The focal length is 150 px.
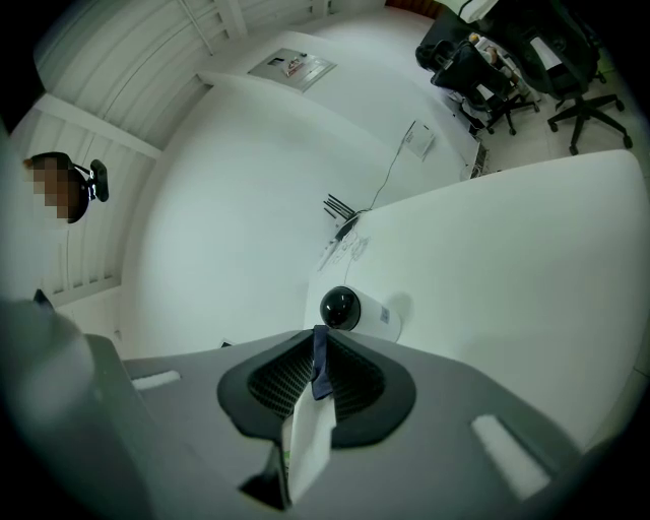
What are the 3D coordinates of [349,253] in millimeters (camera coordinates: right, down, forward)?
(117, -7, 636)

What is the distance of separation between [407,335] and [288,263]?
3.370 ft

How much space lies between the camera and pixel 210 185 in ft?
3.342

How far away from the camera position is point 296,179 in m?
1.055

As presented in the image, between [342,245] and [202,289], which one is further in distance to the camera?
[202,289]

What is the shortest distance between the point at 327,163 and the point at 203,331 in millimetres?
1861

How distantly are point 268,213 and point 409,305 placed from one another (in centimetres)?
108.8

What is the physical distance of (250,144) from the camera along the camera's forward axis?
99.5 cm

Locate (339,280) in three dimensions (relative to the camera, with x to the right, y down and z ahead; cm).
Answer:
(6.6, 9.5, 56.1)

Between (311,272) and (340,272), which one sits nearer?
(340,272)

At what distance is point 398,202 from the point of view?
46.7cm

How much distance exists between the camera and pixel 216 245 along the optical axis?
1088 millimetres

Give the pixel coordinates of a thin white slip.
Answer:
[310, 426]

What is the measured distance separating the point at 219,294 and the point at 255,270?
406mm

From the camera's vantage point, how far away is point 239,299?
3.792 ft

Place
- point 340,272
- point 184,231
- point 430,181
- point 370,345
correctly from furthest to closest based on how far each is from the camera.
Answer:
1. point 184,231
2. point 430,181
3. point 340,272
4. point 370,345

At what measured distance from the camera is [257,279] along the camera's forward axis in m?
1.142

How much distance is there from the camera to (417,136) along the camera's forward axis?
848 mm
